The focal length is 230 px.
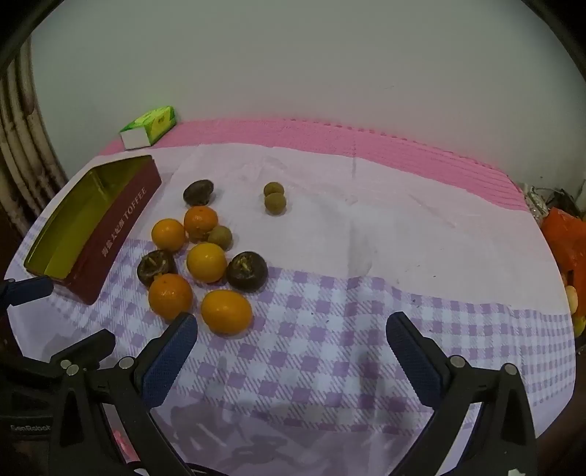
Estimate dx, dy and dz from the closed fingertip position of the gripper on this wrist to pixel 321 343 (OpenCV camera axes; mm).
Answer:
(23, 41, 42)

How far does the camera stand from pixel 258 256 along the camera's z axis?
192mm

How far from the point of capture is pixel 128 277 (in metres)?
0.19

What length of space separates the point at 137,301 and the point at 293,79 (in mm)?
513

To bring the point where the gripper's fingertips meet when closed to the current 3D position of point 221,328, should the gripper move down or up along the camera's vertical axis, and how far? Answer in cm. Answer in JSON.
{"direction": "down", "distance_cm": 2.3}

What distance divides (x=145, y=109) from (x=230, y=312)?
2.239 feet

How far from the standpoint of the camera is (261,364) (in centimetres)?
16.4

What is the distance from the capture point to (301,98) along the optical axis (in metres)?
0.44

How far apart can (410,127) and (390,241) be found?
0.38m

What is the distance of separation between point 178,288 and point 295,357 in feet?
0.36

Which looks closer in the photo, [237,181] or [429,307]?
[429,307]

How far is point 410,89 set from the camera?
0.36 metres

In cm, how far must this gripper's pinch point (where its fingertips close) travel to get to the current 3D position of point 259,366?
7.3

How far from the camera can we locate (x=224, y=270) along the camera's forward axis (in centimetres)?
19.0

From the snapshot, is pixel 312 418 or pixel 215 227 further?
pixel 215 227

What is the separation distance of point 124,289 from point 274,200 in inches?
7.46

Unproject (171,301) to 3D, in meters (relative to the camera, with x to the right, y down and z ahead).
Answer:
(-0.093, 0.042, 0.155)

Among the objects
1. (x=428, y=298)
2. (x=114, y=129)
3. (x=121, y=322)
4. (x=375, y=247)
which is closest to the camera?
(x=121, y=322)

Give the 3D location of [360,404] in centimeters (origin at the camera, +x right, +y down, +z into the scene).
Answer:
(5.2, 11.8, 13.5)

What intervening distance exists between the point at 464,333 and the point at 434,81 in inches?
20.24

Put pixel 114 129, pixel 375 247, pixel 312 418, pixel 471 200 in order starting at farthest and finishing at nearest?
pixel 114 129 → pixel 471 200 → pixel 375 247 → pixel 312 418

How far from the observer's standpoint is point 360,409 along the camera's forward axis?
0.432 ft

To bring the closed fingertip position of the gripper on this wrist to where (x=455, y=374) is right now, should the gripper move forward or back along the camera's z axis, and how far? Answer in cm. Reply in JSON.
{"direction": "back", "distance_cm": 7.4}

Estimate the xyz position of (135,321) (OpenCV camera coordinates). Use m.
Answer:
(-0.145, 0.068, 0.165)

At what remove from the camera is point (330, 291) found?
0.20 m

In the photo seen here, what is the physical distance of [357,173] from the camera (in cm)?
32.0

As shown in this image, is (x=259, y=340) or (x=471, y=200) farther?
(x=471, y=200)
